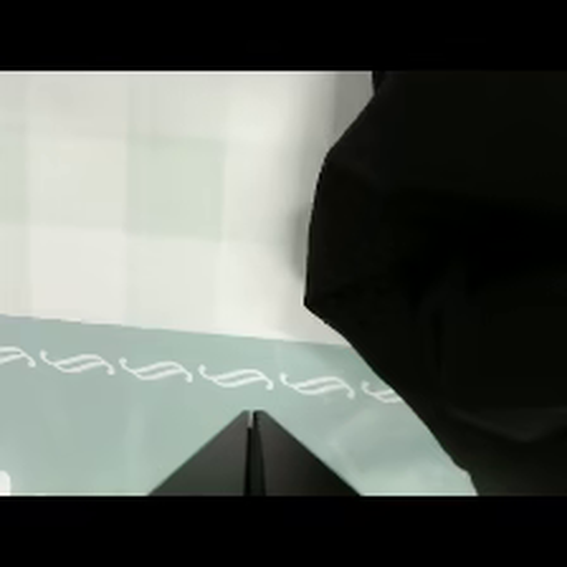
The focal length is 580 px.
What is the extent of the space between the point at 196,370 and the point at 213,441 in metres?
0.101

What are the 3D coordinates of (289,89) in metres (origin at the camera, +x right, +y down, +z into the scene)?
(0.017, -0.088, 0.228)

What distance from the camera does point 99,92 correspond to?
0.760 feet

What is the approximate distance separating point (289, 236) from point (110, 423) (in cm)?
12.2

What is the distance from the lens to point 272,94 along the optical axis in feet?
0.750

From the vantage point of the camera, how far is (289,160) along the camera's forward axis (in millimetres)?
236

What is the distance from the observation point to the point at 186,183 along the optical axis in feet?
0.789

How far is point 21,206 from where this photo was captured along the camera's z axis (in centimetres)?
24.7

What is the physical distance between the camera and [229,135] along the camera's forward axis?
0.767 feet

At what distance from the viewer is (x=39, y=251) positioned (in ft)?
0.826

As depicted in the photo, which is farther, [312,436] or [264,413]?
[312,436]

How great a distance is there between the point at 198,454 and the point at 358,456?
13.6cm

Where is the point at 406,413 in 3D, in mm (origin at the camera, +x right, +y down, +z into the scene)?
(73, 45, 265)

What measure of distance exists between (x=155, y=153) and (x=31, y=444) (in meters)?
0.150

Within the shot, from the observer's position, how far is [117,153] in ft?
0.781

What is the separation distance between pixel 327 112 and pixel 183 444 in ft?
0.527

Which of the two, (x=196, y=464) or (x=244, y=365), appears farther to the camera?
(x=244, y=365)

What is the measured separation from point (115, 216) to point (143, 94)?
0.050 meters

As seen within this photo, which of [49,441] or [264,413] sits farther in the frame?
[49,441]

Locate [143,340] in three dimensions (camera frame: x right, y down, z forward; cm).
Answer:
(-4.6, 1.1, 26.1)

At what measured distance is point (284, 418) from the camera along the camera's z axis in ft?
0.878
